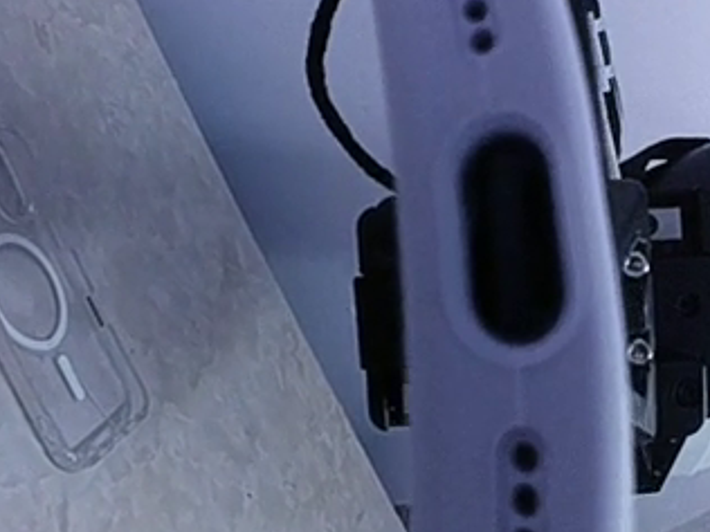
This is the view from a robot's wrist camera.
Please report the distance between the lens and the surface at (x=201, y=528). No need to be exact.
The camera is 37 cm from the surface at (x=201, y=528).
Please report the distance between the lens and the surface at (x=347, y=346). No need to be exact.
The camera is 70 cm from the surface at (x=347, y=346).
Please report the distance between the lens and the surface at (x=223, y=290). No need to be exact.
The camera is 52 cm from the surface at (x=223, y=290).
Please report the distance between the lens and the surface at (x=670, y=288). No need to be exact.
The camera is 20 cm from the surface at (x=670, y=288).
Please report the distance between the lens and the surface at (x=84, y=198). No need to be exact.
The camera is 40 cm from the surface at (x=84, y=198).
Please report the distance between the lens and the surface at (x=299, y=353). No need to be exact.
The camera is 60 cm from the surface at (x=299, y=353).
